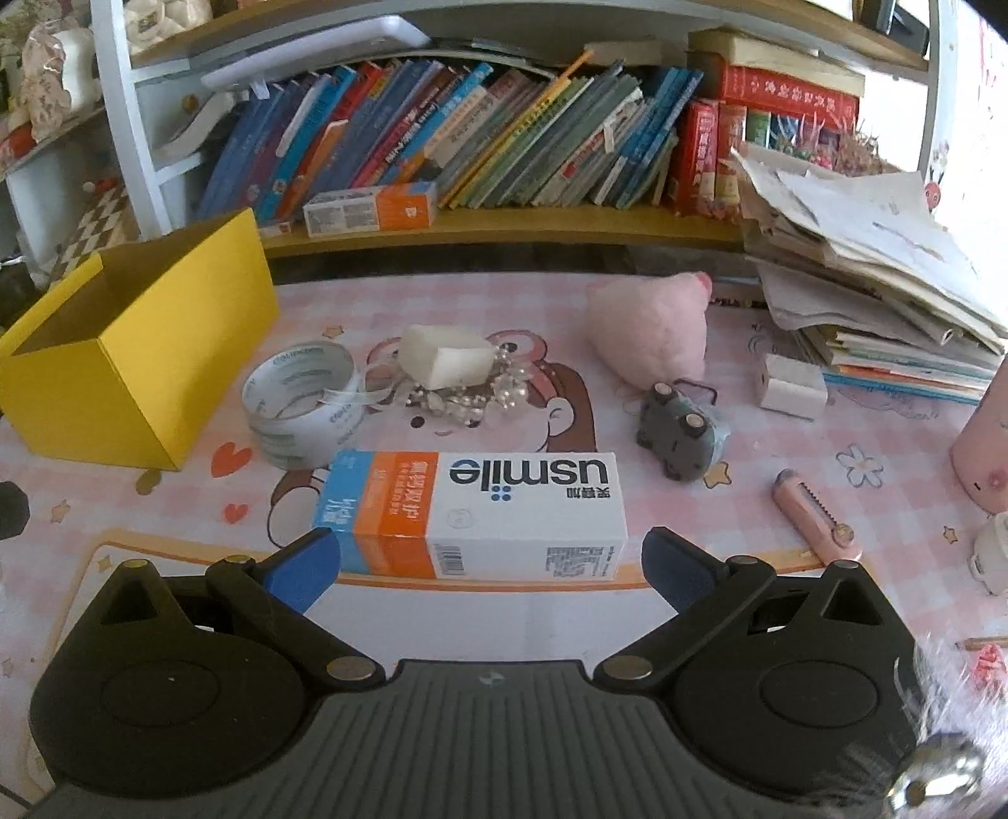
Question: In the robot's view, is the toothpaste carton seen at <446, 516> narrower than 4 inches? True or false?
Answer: true

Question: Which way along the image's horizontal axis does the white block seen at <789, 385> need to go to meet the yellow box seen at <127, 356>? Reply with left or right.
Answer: left

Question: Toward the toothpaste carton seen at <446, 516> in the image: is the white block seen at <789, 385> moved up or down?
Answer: down

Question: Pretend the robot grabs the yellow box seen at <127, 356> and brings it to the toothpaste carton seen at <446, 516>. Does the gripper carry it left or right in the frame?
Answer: right

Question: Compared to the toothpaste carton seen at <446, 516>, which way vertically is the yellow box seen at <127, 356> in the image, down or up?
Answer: up

